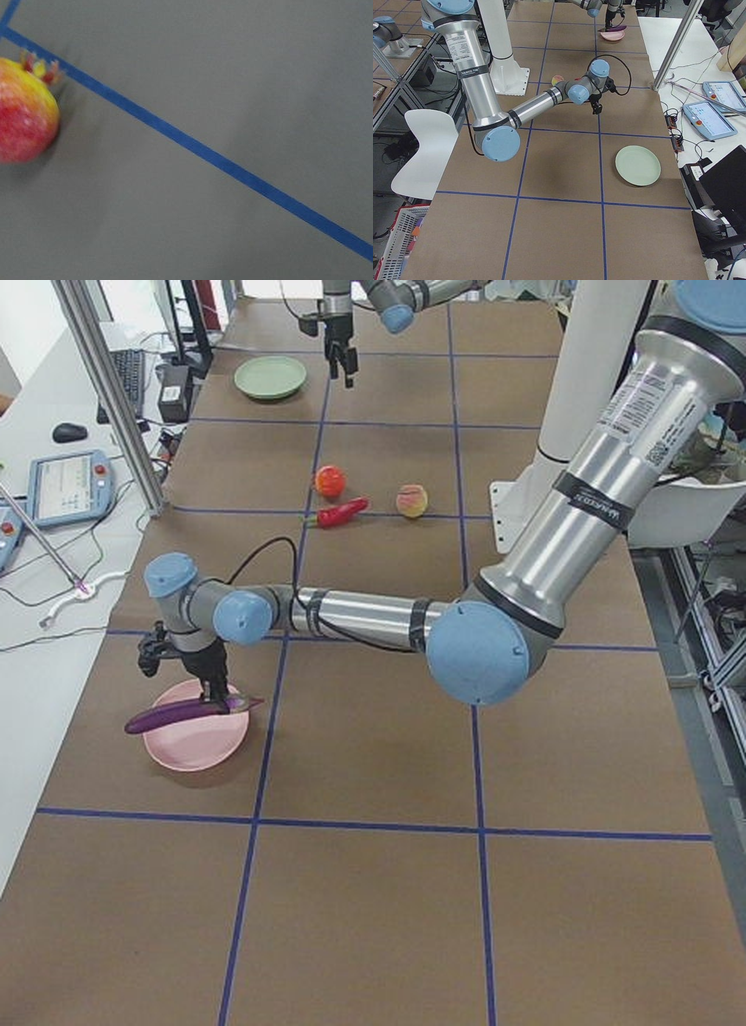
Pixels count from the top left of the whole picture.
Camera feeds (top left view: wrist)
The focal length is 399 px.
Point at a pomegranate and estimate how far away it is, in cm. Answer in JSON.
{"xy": [6, 109], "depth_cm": 28.6}
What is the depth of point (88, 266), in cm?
32.8
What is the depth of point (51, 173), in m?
0.342
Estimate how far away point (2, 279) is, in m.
0.345
